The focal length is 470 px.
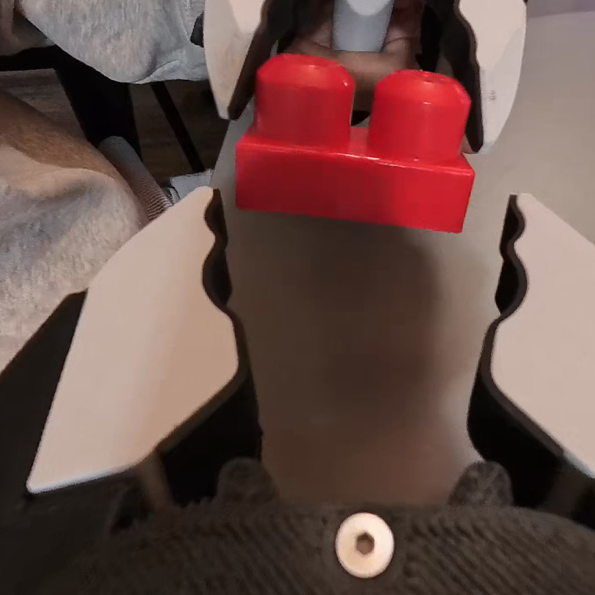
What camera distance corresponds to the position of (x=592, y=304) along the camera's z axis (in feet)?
0.271

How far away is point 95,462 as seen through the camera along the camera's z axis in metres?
0.071

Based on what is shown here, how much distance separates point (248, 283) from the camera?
0.230 m

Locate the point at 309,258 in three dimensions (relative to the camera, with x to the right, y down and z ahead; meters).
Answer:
(0.008, -0.021, 0.230)

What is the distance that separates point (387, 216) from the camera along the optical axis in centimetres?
12.5

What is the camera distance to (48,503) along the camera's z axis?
0.068m

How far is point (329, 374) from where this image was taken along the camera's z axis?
0.197 meters

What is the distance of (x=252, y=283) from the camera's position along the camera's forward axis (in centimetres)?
23.0

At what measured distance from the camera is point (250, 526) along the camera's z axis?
58 millimetres

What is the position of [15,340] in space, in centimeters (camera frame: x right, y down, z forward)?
(-11.7, 1.4, 23.0)

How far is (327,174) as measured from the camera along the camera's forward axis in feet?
0.395

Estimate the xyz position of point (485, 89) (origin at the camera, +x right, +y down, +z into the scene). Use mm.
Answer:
(52, -58, 116)
